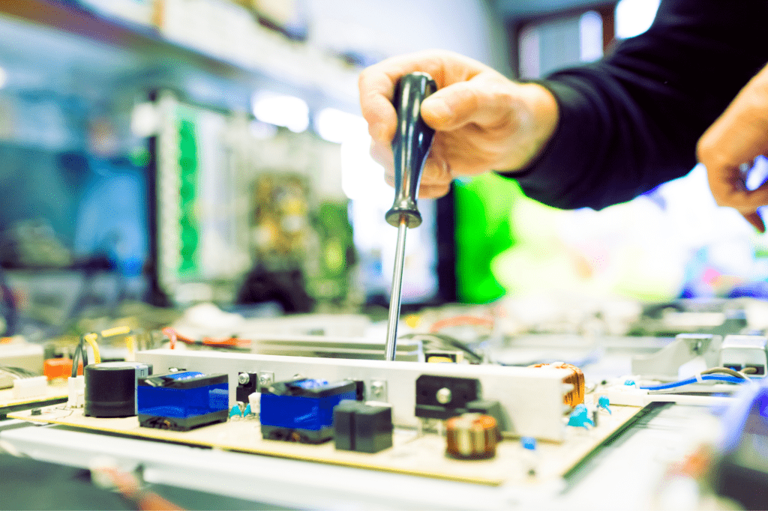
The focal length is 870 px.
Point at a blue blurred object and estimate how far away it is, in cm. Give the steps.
Pixel: (302, 409)
Edge pixels: (261, 422), (356, 392)
Apparent span = sqrt((356 - 261)^2 + (422 - 392)^2) = 100 px
Physical span: about 5.3 cm
Depth = focal length * physical span / apparent span = 870 * 5.3 / 100 = 46.1 cm
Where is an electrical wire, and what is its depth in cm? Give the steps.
Pixel: (694, 381)
Edge pixels: (640, 387), (746, 380)
Apparent span = sqrt((746 - 640)^2 + (387 - 380)^2) = 106 px
Physical span: about 6.8 cm
Depth = focal length * physical span / apparent span = 870 * 6.8 / 106 = 55.8 cm
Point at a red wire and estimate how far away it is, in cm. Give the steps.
Pixel: (205, 340)
Edge pixels: (163, 332), (250, 345)
Apparent span = sqrt((250 - 163)^2 + (345 - 332)^2) = 88 px
Physical span: about 6.7 cm
Depth = focal length * physical span / apparent span = 870 * 6.7 / 88 = 66.2 cm
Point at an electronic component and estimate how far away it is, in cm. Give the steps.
Pixel: (401, 385)
Edge pixels: (136, 354), (562, 404)
Apparent span = sqrt((562 - 136)^2 + (404 - 354)^2) = 429 px
Physical span: about 23.3 cm
Depth = focal length * physical span / apparent span = 870 * 23.3 / 429 = 47.3 cm
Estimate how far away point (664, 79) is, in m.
0.769
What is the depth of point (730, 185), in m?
0.600
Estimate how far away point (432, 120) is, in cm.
61.1
